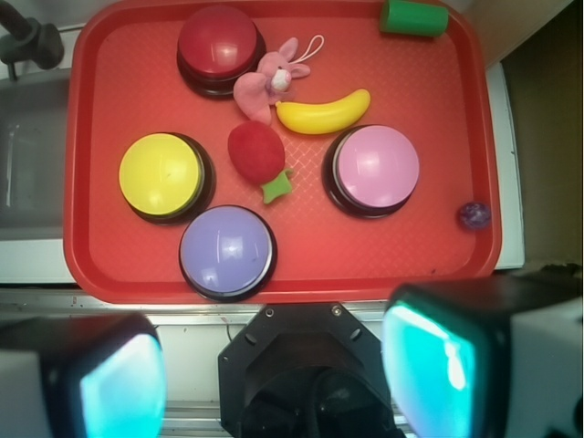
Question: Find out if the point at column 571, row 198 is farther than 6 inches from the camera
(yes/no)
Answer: Yes.

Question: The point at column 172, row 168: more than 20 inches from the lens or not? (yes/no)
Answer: No.

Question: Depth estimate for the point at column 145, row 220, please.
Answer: 10.5 inches.

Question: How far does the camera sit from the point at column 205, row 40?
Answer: 9.7 inches.

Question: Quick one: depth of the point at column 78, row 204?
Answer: 10.2 inches.

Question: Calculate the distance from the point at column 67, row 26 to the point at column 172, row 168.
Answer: 8.1 inches.

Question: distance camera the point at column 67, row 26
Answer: 11.0 inches.

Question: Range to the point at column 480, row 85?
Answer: 10.6 inches.

